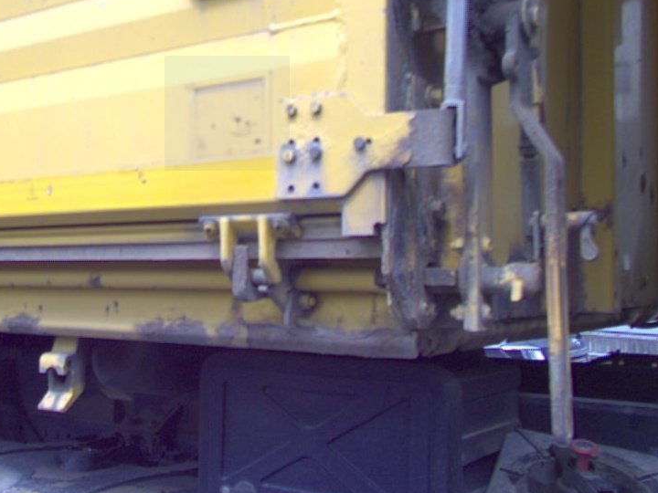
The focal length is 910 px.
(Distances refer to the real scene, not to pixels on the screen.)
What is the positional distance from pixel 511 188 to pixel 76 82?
0.95 meters

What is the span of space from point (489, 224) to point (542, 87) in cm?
37

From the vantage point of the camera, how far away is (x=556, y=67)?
1.37 metres

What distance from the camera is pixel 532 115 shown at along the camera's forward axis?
4.53 ft

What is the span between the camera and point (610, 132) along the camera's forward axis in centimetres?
131

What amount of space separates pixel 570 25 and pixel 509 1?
0.25 metres

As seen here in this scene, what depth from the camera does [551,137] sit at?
136 centimetres

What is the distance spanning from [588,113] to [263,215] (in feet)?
1.47

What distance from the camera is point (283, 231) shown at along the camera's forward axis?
51.0 inches

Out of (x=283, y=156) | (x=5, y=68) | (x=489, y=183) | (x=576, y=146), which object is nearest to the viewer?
(x=489, y=183)

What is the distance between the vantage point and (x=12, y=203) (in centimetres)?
142

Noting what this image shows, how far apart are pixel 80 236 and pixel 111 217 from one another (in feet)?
0.20

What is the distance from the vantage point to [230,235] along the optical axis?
1250mm

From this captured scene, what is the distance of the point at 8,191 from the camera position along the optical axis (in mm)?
1738

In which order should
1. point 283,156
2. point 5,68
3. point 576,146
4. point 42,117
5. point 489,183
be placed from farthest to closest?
point 5,68 > point 283,156 > point 42,117 > point 576,146 > point 489,183

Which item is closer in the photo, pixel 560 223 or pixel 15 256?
pixel 560 223

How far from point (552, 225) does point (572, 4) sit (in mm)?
391

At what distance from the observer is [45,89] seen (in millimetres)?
1442

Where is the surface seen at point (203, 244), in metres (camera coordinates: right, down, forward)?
(-0.21, 0.00, 1.51)

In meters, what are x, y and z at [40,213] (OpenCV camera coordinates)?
(-0.46, -0.05, 1.42)

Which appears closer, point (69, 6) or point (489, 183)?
point (489, 183)

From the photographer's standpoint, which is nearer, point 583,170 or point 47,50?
point 583,170

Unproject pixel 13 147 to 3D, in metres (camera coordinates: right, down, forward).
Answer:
(-0.63, -0.20, 1.76)
